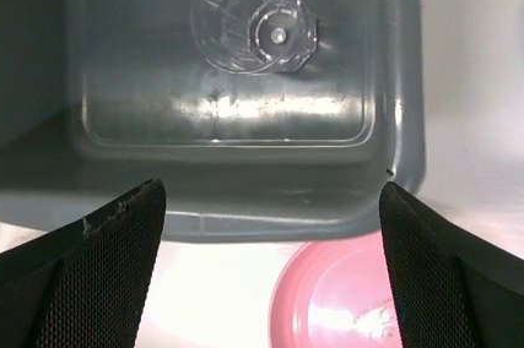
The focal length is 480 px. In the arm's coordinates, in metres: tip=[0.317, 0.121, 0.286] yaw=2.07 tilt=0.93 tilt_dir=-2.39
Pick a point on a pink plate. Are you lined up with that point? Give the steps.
Pink plate: pixel (334, 327)
Going straight down, the gripper lands at: (385, 157)
Gap right in the image ≈ -0.044 m
Gap up in the image ≈ -0.147 m
Image right, in the arm's axes = (cos(yaw), sin(yaw)) = (cos(2.07), sin(2.07)) = (-0.479, 0.878)
Image up, in the arm's axes = (-sin(yaw), cos(yaw)) = (-0.878, -0.479)
Move = gap right · image right + gap up · image up = -0.044 · (-0.479, 0.878) + (-0.147) · (-0.878, -0.479) = (0.150, 0.032) m
Goal = tip + move = (0.317, 0.121) + (0.150, 0.032) = (0.467, 0.153) m
Distance to move = √(0.150² + 0.032²) = 0.153 m
Lined up (within 0.02 m)? 0.153 ≥ 0.02, so no
